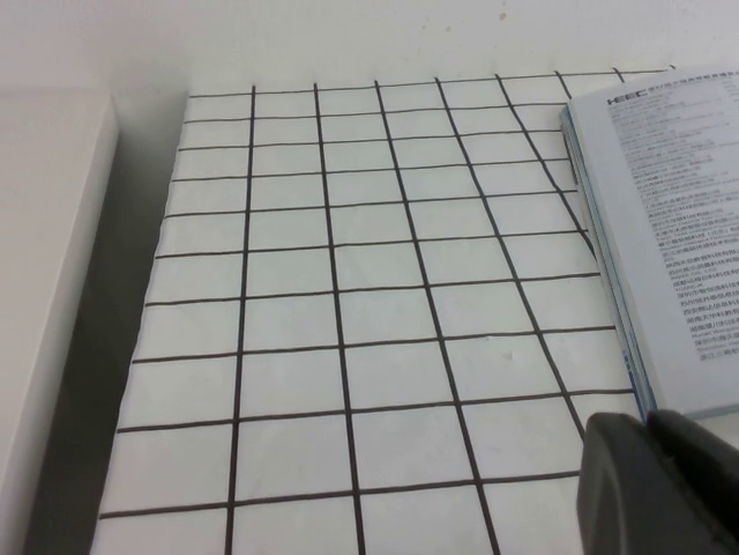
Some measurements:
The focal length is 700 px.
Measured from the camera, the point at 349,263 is 15.6 inches away.
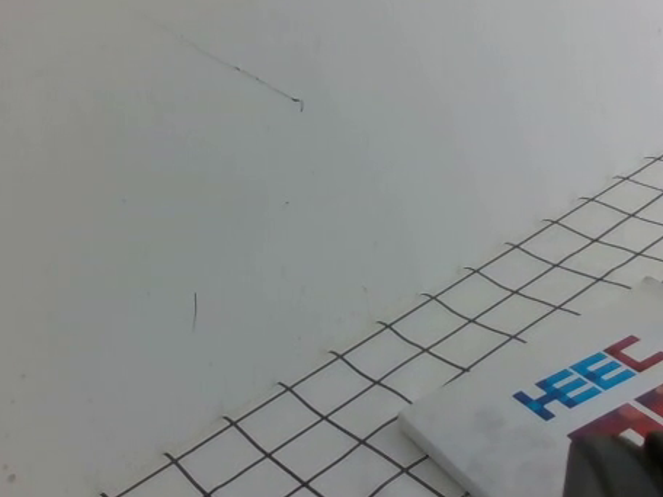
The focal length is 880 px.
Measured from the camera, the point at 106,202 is 20.5 inches away.
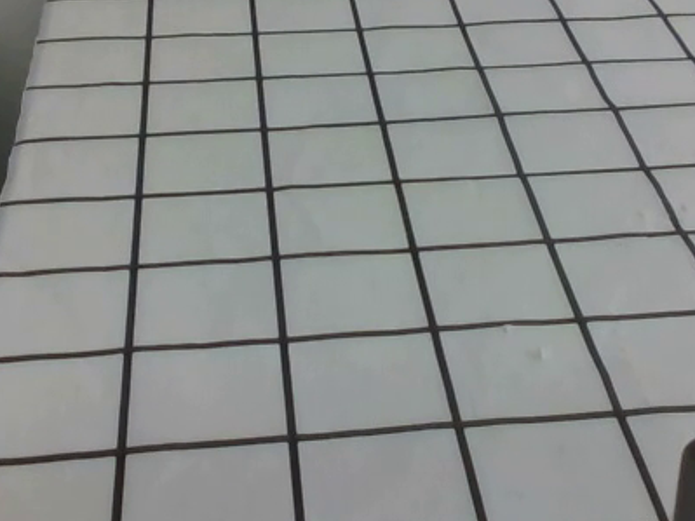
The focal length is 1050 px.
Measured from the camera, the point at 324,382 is 13.0 inches away.
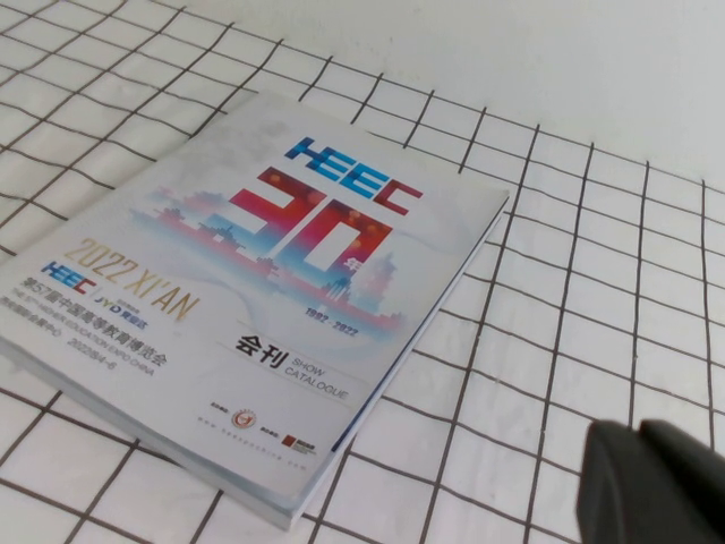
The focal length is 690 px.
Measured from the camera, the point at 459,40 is 22.4 inches away.
